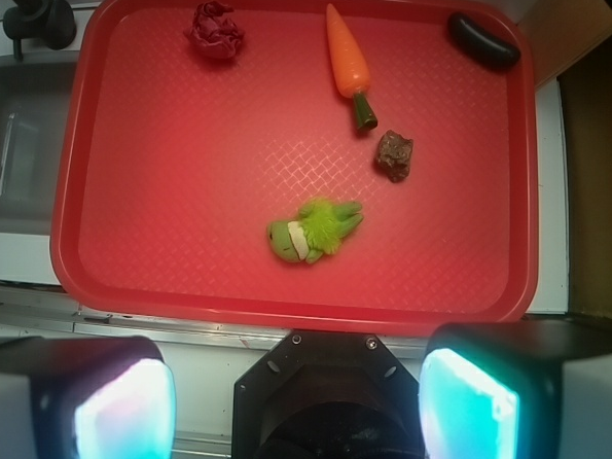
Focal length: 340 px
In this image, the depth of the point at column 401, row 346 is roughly 29.3cm.
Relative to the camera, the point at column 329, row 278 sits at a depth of 29.6cm.
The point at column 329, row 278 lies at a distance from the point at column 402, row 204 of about 9.3cm.
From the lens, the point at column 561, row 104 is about 33.0cm away.
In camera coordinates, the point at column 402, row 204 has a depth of 30.6cm.
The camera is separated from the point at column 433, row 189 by 30.9cm.
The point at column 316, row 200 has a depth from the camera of 28.1cm.
